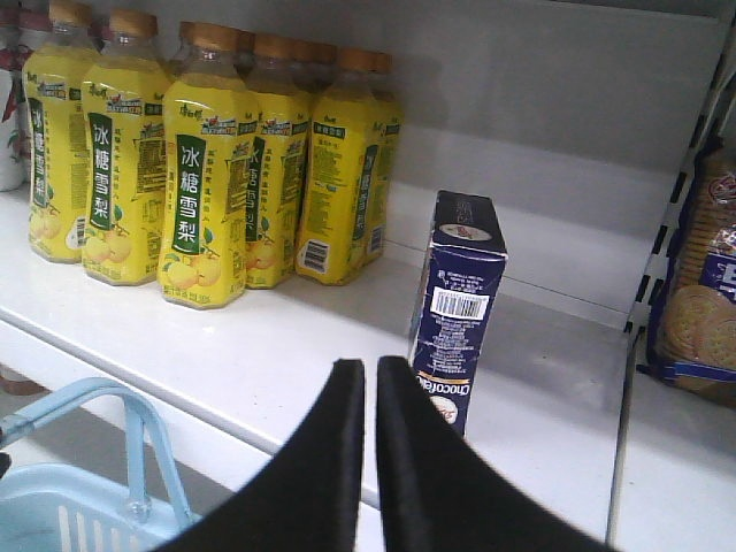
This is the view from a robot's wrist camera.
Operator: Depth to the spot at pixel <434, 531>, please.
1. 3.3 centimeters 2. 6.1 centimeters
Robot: 2
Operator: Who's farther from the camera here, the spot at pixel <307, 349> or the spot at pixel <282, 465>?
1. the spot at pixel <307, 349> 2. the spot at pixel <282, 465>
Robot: 1
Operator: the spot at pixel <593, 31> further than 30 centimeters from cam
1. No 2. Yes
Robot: 2
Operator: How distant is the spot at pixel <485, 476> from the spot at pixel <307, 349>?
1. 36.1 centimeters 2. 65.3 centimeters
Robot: 1
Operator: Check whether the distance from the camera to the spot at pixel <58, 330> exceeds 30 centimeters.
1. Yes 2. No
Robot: 1
